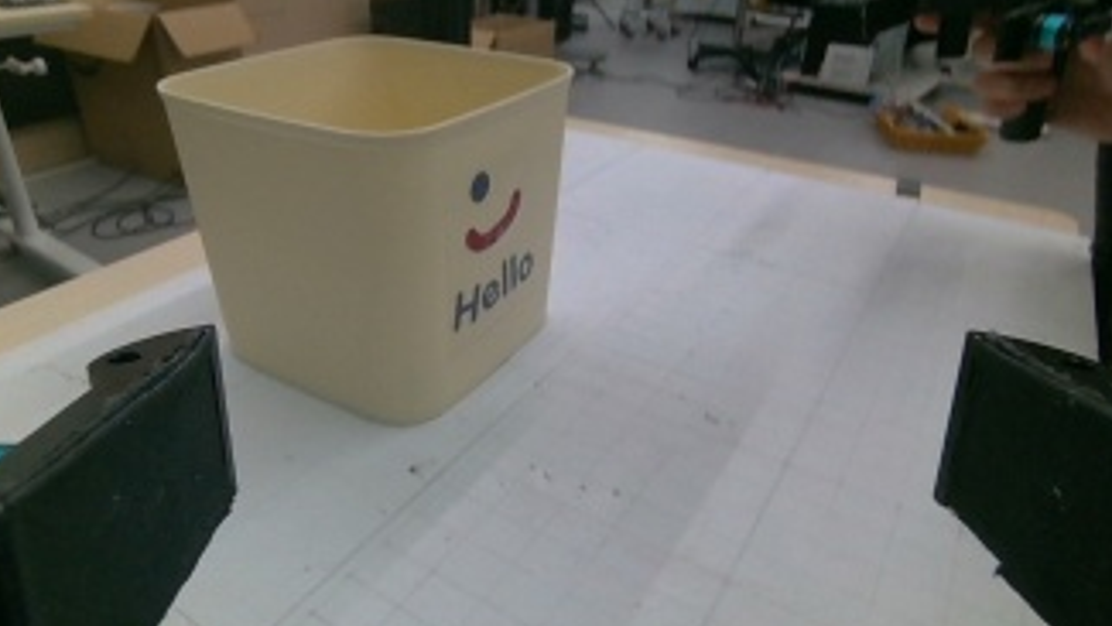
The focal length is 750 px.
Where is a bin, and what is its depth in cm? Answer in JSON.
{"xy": [367, 217], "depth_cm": 29.6}
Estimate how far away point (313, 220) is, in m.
0.311
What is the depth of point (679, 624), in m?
0.259
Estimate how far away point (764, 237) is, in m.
0.568
